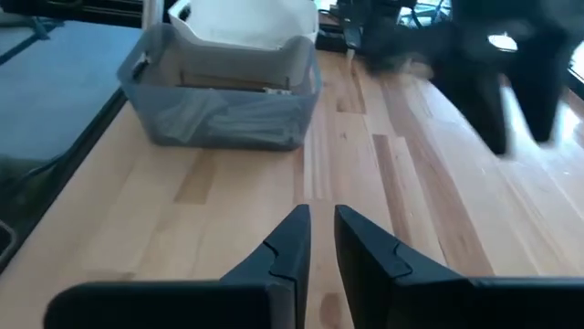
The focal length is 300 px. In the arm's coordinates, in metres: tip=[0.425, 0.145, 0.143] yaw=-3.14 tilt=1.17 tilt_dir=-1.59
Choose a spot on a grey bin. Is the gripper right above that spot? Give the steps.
Grey bin: at (220, 97)
Where the gripper would land: below the image
Offset right in the image ≈ -0.082 m
Offset up in the image ≈ 0.186 m
Image right, in the arm's axes = (cos(yaw), sin(yaw)) = (cos(-3.14), sin(-3.14)) = (-1.000, -0.002)
Image up, in the arm's axes = (-sin(yaw), cos(yaw)) = (0.002, -1.000)
Move = offset right × image right + offset up × image up = -0.082 × (-1.000, -0.002) + 0.186 × (0.002, -1.000) = (0.082, -0.186) m
Target = tip + move = (0.425, 0.145) + (0.082, -0.186) = (0.507, -0.041) m
Length of the move = √(0.082² + (-0.186)²) = 0.203 m
Lined up (within 0.02 m)? 0.203 ≥ 0.02, so no
